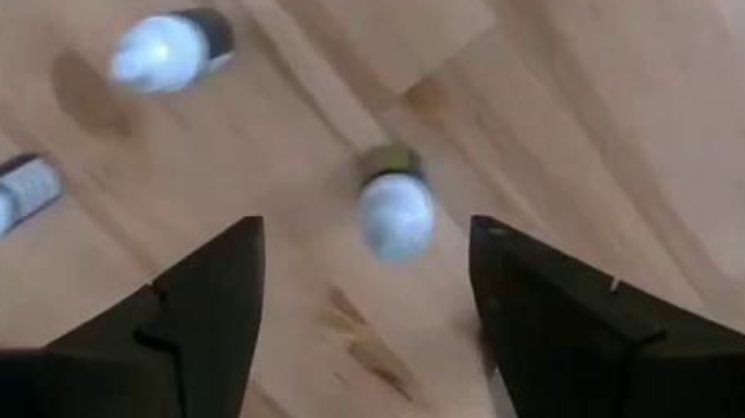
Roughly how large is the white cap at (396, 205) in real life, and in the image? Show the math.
True span ≈ 2.2 cm
Edges: (396, 173), (396, 262)
Apparent span = 262 - 173 = 89 px
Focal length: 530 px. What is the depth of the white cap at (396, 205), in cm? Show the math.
Distance = focal length * true span / apparent span = 530 * 2.2 / 89 = 13.1 cm
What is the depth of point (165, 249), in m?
0.176
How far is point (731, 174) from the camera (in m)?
0.146
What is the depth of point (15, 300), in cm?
19.0
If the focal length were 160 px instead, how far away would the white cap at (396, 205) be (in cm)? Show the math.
Distance = focal length * true span / apparent span = 160 * 2.2 / 89 = 4.0 cm
